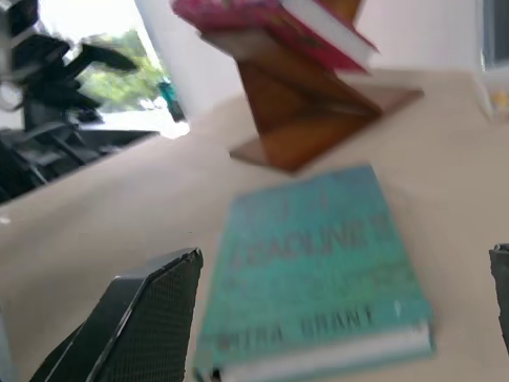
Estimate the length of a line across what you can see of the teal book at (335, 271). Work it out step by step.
Actual size ≈ 15.6 cm
Edge pixels: (209, 297), (408, 257)
Apparent size = √((408 - 209)² + (297 - 257)²) = 203 px
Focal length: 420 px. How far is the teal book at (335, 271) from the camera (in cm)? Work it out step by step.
Depth = focal length × actual size / apparent size = 420 × 15.6 / 203 = 32.3 cm
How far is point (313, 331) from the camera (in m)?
0.28
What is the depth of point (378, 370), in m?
0.26
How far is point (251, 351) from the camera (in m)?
0.27
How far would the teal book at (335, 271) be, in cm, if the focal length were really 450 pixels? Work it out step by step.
Depth = focal length × actual size / apparent size = 450 × 15.6 / 203 = 34.6 cm
